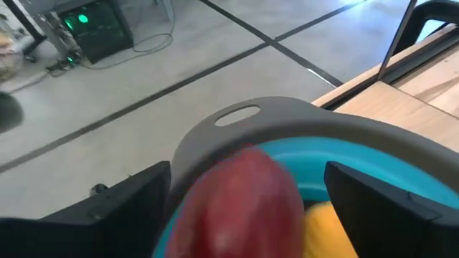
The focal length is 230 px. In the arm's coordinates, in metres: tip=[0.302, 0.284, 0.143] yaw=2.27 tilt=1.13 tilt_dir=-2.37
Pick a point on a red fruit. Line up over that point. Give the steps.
Red fruit: at (239, 221)
Where the gripper would land: (254, 186)
Gap right in the picture ≈ -0.008 m
Gap up in the picture ≈ -0.017 m
Picture right, in the arm's axes = (cos(yaw), sin(yaw)) = (cos(2.27), sin(2.27)) = (-0.644, 0.765)
Picture up, in the arm's axes = (-sin(yaw), cos(yaw)) = (-0.765, -0.644)
Move = gap right * picture right + gap up * picture up = -0.008 * (-0.644, 0.765) + (-0.017) * (-0.765, -0.644) = (0.018, 0.005) m
Target = tip + move = (0.302, 0.284) + (0.018, 0.005) = (0.320, 0.289) m
Distance to move = sqrt(0.018^2 + 0.005^2) = 0.019 m
Lined up to begin with (within 0.02 m)? 0.019 < 0.02, so yes
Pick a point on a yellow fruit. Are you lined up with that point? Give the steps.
Yellow fruit: at (320, 229)
Where the gripper would land: (254, 186)
Gap right in the picture ≈ 0.035 m
Gap up in the picture ≈ -0.010 m
Picture right, in the arm's axes = (cos(yaw), sin(yaw)) = (cos(2.27), sin(2.27)) = (-0.644, 0.765)
Picture up, in the arm's axes = (-sin(yaw), cos(yaw)) = (-0.765, -0.644)
Move = gap right * picture right + gap up * picture up = 0.035 * (-0.644, 0.765) + (-0.010) * (-0.765, -0.644) = (-0.015, 0.033) m
Target = tip + move = (0.302, 0.284) + (-0.015, 0.033) = (0.287, 0.317) m
Distance to move = sqrt((-0.015)^2 + 0.033^2) = 0.036 m
Lined up (within 0.02 m)? 0.036 >= 0.02, so no
